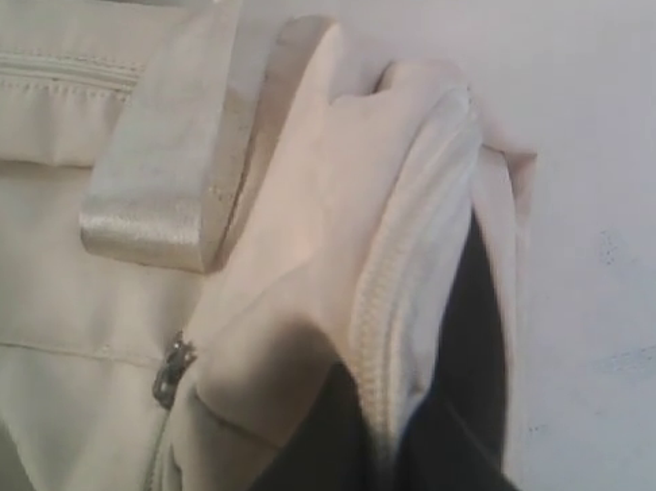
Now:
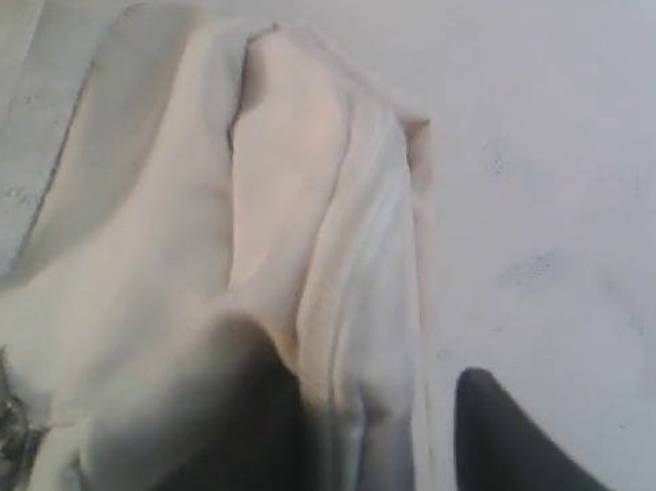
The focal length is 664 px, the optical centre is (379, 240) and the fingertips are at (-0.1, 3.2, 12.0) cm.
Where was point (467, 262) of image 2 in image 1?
[572, 342]
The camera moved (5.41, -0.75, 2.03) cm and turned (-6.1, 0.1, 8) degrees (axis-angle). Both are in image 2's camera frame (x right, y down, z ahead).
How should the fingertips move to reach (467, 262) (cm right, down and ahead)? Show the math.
In image 1: (572, 342)
Lens distortion: small
Corrected for the turn = (572, 342) rotated by (6.1, -0.1, -8) degrees = (576, 243)
Disparity in x = 576 − 467 = 109 px
Pixels from centre = 576 − 379 = 197 px
Depth = (focal length × move right − pixels from centre × move ahead) ÷ disparity = (664 × 5.41 − 197 × 2.03) ÷ 109 = (3592.24 − 399.91) ÷ 109 = 3192.33 ÷ 109 = 29.3 cm
Right of the camera = (x − centre x) × depth ÷ focal length = (467 − 379) × 29.3 ÷ 664 = 3.9 cm
Down from the camera = (y − centre y) × depth ÷ focal length = (262 − 240) × 29.3 ÷ 664 = 1.0 cm
From the fingertips = (right, down, depth) − fingertips = (3.9, 1.0, 29.3) − (-0.1, 3.2, 12.0) = (4.0, -2.2, 17.3) cm
Between the fingers? no
